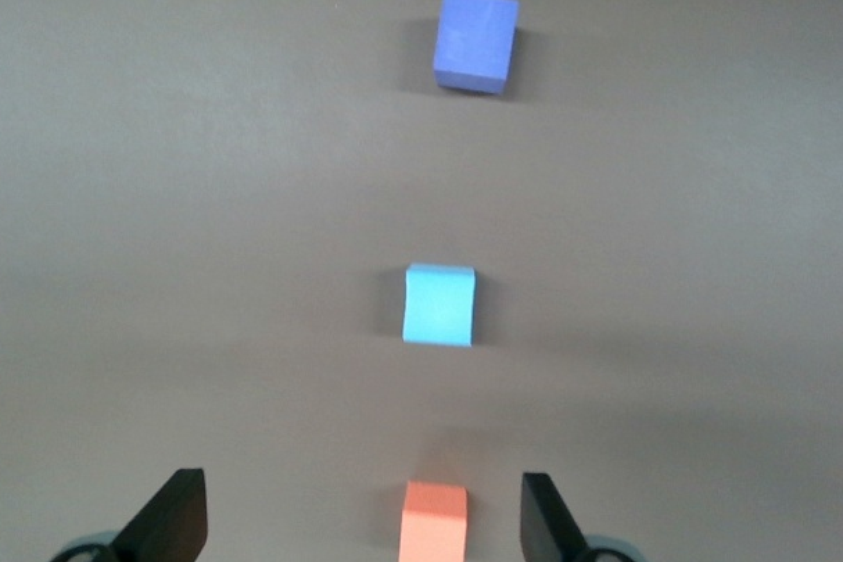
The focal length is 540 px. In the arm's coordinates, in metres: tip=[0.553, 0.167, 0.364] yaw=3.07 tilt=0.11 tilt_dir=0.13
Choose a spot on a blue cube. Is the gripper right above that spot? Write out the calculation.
Blue cube: pixel (440, 304)
Where the gripper would land: (424, 310)
Gap right in the picture ≈ 0.014 m
Gap up in the picture ≈ 0.005 m
Picture right, in the arm's axes = (cos(yaw), sin(yaw)) = (cos(3.07), sin(3.07)) = (-0.997, 0.072)
Picture up, in the arm's axes = (-sin(yaw), cos(yaw)) = (-0.072, -0.997)
Move = gap right × picture right + gap up × picture up = 0.014 × (-0.997, 0.072) + 0.005 × (-0.072, -0.997) = (-0.014, -0.004) m
New position = tip + move = (0.553, 0.167) + (-0.014, -0.004) = (0.539, 0.163) m
Length of the move = √((-0.014)² + (-0.004)²) = 0.015 m
Lined up (within 0.02 m)? 0.015 < 0.02, so yes
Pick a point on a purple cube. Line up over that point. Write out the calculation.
Purple cube: pixel (477, 42)
Where the gripper would land: (424, 310)
Gap right in the picture ≈ 0.045 m
Gap up in the picture ≈ 0.219 m
Picture right, in the arm's axes = (cos(yaw), sin(yaw)) = (cos(3.07), sin(3.07)) = (-0.997, 0.072)
Picture up, in the arm's axes = (-sin(yaw), cos(yaw)) = (-0.072, -0.997)
Move = gap right × picture right + gap up × picture up = 0.045 × (-0.997, 0.072) + 0.219 × (-0.072, -0.997) = (-0.061, -0.215) m
New position = tip + move = (0.553, 0.167) + (-0.061, -0.215) = (0.492, -0.048) m
Length of the move = √((-0.061)² + (-0.215)²) = 0.223 m
Lined up before moving (within 0.02 m)? 0.223 ≥ 0.02, so no
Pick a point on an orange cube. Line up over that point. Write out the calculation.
Orange cube: pixel (434, 530)
Where the gripper would land: (424, 310)
Gap right in the picture ≈ 0.006 m
Gap up in the picture ≈ -0.212 m
Picture right, in the arm's axes = (cos(yaw), sin(yaw)) = (cos(3.07), sin(3.07)) = (-0.997, 0.072)
Picture up, in the arm's axes = (-sin(yaw), cos(yaw)) = (-0.072, -0.997)
Move = gap right × picture right + gap up × picture up = 0.006 × (-0.997, 0.072) + (-0.212) × (-0.072, -0.997) = (0.009, 0.212) m
New position = tip + move = (0.553, 0.167) + (0.009, 0.212) = (0.562, 0.379) m
Length of the move = √(0.009² + 0.212²) = 0.212 m
Lined up before moving (within 0.02 m)? 0.212 ≥ 0.02, so no
